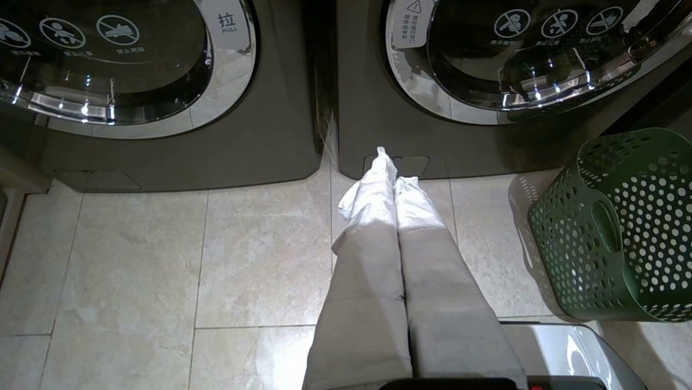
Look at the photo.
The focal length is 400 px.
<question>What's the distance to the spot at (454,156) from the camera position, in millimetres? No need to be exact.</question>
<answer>1006 millimetres</answer>
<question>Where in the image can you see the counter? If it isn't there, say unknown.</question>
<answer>unknown</answer>
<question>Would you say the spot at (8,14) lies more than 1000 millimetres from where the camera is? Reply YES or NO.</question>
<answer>NO</answer>
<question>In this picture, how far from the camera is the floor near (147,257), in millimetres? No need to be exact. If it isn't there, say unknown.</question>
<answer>1054 millimetres</answer>
